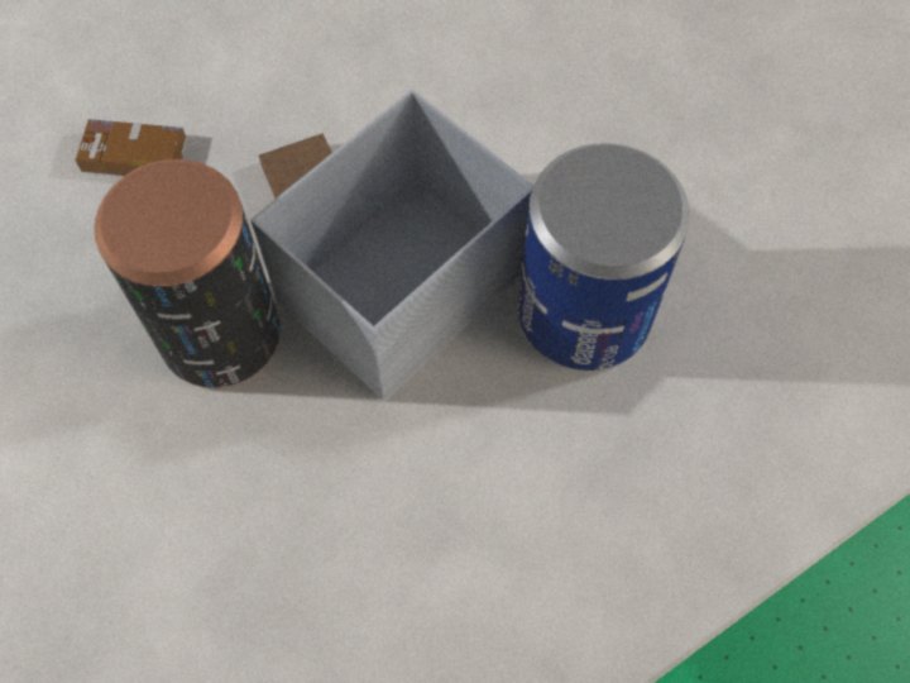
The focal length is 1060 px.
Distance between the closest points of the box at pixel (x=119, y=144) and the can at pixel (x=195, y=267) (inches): 3
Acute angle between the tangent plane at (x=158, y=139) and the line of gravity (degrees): 90
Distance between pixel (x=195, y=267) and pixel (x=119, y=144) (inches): 8
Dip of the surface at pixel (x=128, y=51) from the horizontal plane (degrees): 0
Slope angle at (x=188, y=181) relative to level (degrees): 0
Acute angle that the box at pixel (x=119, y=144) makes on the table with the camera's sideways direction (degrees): 6
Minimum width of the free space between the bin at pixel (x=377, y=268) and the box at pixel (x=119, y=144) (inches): 4
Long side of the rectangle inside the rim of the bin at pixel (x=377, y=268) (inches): 4
